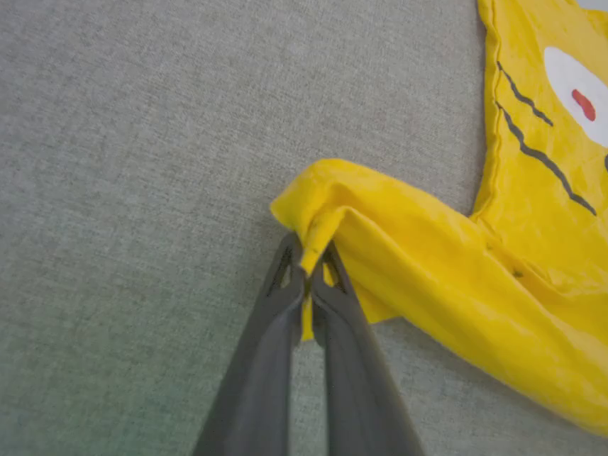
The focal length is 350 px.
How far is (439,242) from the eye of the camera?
0.408 feet

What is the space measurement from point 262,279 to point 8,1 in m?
0.131

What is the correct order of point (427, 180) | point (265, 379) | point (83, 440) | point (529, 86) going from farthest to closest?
1. point (529, 86)
2. point (427, 180)
3. point (83, 440)
4. point (265, 379)

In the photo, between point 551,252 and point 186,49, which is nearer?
point 186,49

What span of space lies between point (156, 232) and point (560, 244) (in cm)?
19.0

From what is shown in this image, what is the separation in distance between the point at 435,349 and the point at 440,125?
0.339 ft

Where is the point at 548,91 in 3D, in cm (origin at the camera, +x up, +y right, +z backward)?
(8.5, 15.1, -21.2)

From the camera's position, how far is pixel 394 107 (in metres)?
0.160

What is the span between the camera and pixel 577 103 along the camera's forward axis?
0.225m

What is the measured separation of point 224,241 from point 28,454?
0.079 meters

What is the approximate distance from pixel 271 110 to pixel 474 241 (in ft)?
0.301

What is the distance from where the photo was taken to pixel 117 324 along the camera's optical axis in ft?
0.329

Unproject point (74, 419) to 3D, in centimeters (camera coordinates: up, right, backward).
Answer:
(-5.3, -6.4, -9.3)

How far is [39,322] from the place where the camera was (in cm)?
9.3

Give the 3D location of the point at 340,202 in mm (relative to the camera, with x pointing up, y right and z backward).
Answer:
(8, 11, -110)

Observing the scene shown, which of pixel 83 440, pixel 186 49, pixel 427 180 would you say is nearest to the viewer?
pixel 83 440

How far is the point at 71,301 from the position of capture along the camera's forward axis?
0.097 m

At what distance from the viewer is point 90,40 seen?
0.116 m

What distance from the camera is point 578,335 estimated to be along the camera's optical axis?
150 mm

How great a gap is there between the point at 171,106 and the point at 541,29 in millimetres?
260

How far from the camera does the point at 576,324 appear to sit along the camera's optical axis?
16.4 cm

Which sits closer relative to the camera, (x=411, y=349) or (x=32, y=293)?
(x=32, y=293)

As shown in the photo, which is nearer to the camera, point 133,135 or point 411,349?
point 133,135
